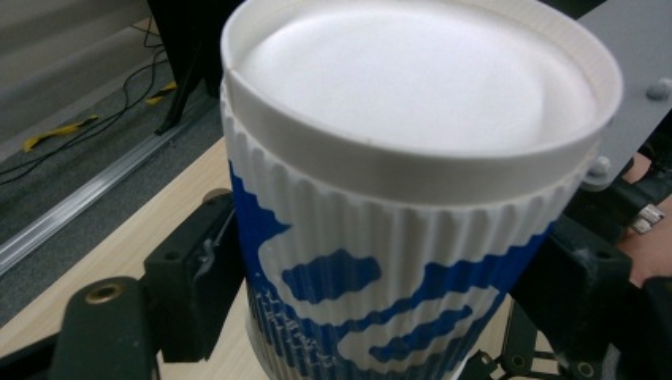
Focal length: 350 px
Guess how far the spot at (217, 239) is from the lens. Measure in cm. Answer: 7.6 cm
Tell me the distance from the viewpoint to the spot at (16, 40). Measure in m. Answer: 1.222 m
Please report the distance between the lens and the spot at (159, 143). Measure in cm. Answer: 144.8 cm
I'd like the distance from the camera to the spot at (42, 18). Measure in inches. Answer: 49.2 in
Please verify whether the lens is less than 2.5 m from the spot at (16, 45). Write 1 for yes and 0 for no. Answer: 1
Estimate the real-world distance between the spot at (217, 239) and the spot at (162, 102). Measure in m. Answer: 1.799 m
